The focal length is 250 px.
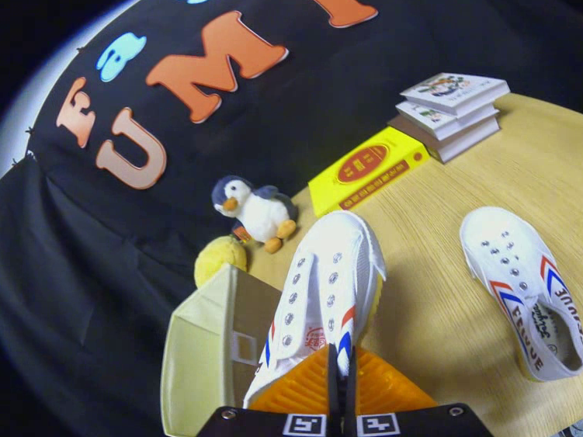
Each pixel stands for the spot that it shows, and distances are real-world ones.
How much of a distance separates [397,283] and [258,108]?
2.222 feet

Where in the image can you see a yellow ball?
(218,259)

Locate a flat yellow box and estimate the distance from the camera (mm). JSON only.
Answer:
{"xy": [369, 167], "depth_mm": 519}

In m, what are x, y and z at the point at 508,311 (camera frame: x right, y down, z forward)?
(0.182, 0.089, 0.144)

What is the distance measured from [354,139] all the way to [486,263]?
65.2 cm

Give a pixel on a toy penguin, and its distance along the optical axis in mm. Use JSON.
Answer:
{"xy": [254, 212], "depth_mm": 613}

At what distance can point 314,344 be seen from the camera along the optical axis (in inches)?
5.48

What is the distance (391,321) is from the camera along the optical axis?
279mm

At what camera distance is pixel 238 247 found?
0.670 m

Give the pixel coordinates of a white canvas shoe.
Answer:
(326, 295)

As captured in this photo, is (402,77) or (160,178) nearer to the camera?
(402,77)

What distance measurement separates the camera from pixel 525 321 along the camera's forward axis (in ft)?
0.388

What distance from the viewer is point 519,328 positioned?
0.124 meters

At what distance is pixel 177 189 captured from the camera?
0.906 metres

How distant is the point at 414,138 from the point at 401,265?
0.329 meters

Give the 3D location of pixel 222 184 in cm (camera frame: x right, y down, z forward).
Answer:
(-16.9, -9.6, 59.9)

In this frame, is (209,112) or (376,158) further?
(209,112)

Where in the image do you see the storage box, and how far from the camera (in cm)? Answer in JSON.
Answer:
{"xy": [209, 349], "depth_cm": 38.5}

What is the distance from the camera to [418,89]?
530 millimetres

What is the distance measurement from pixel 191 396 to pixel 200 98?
33.41 inches

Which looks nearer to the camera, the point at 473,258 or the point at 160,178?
the point at 473,258

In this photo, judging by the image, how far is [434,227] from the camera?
1.101 ft
